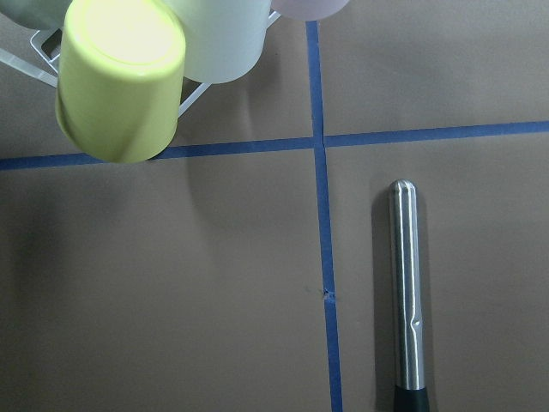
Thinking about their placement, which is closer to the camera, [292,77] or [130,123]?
[130,123]

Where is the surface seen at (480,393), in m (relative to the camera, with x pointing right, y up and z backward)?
(0.182, -0.163, -0.350)

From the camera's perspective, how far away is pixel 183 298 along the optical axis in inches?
13.72

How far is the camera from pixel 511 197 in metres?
0.346

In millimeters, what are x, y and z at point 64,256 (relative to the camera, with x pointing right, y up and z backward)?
(-183, -42, -348)

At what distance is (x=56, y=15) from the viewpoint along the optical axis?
270mm

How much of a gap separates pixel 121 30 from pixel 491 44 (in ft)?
1.006

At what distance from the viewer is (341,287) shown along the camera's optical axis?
1.143ft

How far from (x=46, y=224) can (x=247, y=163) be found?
0.183 meters

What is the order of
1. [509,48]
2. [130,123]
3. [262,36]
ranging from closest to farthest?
1. [130,123]
2. [262,36]
3. [509,48]

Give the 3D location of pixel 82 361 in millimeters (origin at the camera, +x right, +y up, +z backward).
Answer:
(-169, -135, -350)

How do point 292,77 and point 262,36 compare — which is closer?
point 262,36

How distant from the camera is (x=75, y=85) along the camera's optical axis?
0.203m

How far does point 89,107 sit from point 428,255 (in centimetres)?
28.5

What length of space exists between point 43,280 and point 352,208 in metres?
0.277

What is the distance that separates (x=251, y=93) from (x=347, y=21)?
4.06 inches

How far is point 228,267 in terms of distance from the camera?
348 millimetres

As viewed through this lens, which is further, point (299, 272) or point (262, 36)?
point (299, 272)

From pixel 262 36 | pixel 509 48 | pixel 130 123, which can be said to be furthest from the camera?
pixel 509 48

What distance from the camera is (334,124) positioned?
0.345 meters

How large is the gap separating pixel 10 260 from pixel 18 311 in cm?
4.5

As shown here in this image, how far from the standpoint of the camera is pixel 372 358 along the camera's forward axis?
0.350m

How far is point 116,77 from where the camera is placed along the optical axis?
0.191m
